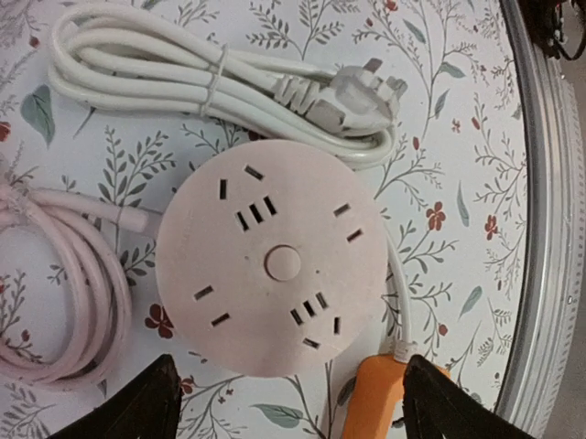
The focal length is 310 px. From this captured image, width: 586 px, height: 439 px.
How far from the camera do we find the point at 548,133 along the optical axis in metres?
0.244

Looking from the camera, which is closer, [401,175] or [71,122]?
[71,122]

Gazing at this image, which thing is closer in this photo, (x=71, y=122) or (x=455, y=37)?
(x=71, y=122)

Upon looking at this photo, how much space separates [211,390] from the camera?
0.455 feet

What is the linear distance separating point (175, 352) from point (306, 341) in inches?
2.54

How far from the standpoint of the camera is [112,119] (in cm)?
12.8

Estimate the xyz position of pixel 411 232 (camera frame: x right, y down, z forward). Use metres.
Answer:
(0.073, 0.011, 0.178)

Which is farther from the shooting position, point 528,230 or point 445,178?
point 528,230

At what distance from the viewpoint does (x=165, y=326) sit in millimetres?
134

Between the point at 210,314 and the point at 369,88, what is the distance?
113 mm

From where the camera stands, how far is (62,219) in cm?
11.9

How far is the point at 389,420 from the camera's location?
0.136 meters

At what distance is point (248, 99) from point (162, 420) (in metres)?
0.126

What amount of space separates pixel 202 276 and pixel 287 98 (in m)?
0.082

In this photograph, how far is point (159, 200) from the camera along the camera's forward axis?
135 millimetres

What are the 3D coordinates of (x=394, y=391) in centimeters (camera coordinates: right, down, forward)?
(5.3, 9.1, 13.7)

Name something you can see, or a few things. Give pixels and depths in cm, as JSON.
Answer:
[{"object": "round pink socket hub", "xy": [270, 261], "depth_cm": 12.0}]

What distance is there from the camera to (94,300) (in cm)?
12.2
